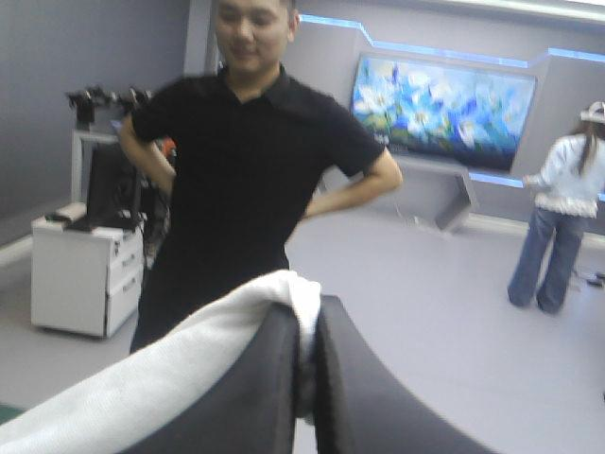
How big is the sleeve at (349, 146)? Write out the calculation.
True span ≈ 12.8 cm
Endpoints: (326, 124), (370, 166)
Apparent span = √((370 - 326)² + (166 - 124)²) = 61 px
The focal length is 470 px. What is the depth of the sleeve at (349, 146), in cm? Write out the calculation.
Distance from the camera = focal length × true span / apparent span = 470 × 12.8 / 61 = 98.6 cm
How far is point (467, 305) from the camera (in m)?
2.94
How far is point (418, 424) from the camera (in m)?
0.07
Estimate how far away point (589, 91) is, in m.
3.84
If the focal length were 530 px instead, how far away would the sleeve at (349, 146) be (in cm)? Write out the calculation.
Distance from the camera = focal length × true span / apparent span = 530 × 12.8 / 61 = 111.2 cm
